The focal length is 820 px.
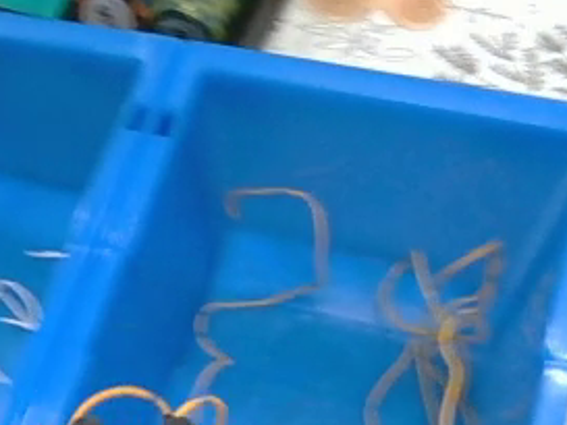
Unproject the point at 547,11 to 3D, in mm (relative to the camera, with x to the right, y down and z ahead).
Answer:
(128, -98, 452)

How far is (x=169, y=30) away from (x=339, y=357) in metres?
0.18

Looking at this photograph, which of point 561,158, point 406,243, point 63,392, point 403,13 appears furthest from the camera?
point 403,13

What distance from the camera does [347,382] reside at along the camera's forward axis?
35.2cm

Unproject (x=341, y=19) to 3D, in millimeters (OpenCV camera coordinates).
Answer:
(28, -99, 457)

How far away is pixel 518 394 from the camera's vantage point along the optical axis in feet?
0.86

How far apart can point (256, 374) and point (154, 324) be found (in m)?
0.07

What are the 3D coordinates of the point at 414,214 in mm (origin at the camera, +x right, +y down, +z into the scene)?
(50, 2, 337)

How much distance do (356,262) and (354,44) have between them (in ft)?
0.42

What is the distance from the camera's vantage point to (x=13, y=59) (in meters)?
0.32

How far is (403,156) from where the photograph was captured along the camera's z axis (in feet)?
1.02

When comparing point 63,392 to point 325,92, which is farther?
point 325,92

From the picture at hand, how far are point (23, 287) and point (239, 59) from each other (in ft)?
0.52

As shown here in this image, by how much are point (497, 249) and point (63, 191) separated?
20.5cm

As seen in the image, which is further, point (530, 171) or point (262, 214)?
point (262, 214)

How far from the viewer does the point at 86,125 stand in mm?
348

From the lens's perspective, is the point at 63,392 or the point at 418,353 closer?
the point at 63,392

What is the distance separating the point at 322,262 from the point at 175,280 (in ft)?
0.27

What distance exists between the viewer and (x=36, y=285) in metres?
0.38

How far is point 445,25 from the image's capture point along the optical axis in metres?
0.45

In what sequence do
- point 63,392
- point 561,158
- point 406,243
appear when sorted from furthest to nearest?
point 406,243 → point 561,158 → point 63,392

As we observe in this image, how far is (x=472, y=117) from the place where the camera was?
0.29m

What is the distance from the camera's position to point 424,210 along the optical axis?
33.3 cm
